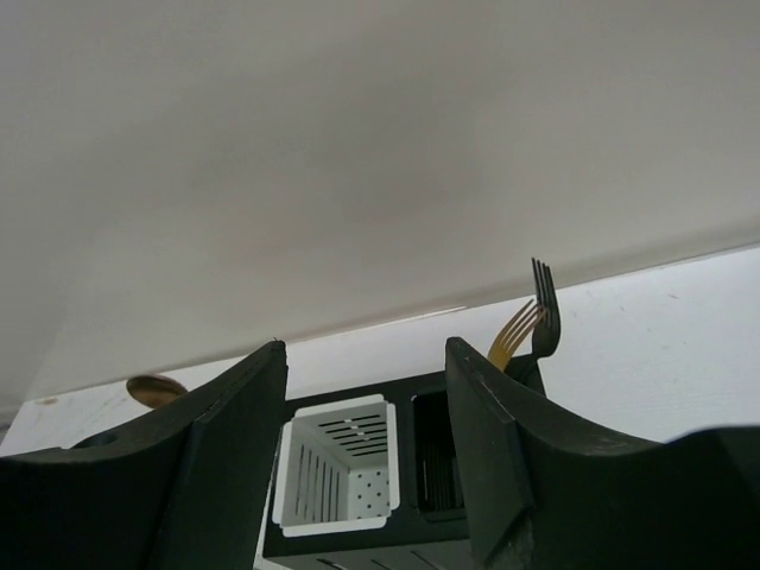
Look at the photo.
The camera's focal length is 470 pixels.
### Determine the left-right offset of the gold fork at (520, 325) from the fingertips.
right by 0.090 meters

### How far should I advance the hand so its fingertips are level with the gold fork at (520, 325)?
~0.085 meters

